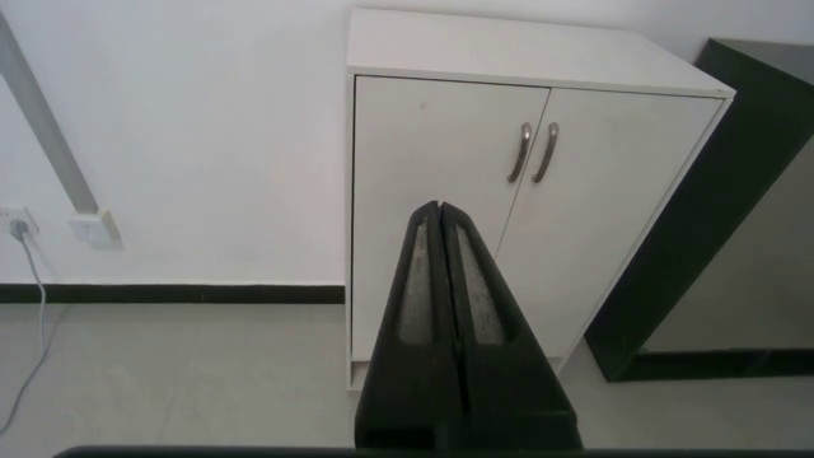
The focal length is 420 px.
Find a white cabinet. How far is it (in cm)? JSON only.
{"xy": [534, 76], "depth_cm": 49.6}
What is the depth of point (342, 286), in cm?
110.9
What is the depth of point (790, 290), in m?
0.86
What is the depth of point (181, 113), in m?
0.77
